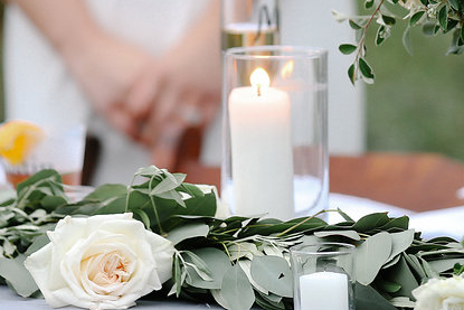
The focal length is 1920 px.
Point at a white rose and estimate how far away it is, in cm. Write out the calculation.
Location: (100, 263)
Edges: (28, 270), (173, 254)
Size in pixels = √((173 - 28)² + (270 - 254)²) = 146 px
True size ≈ 11.3 cm
Distance = focal length × true size / size in pixels = 1920 × 11.3 / 146 = 148.6 cm
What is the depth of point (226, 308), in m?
1.474
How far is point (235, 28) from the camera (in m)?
1.927
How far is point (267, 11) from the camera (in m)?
1.920
